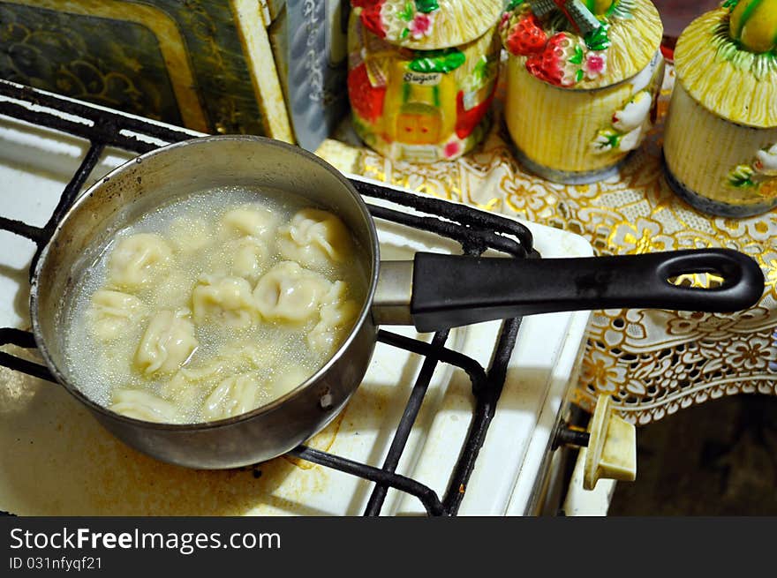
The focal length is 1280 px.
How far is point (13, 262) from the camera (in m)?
0.705
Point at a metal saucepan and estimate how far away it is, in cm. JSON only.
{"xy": [386, 289], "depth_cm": 57.5}
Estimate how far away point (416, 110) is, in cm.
83.3
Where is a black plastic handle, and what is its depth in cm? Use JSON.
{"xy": [575, 286], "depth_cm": 56.4}
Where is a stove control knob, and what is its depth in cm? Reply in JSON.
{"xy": [609, 446], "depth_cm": 62.8}
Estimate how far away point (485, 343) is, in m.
0.656
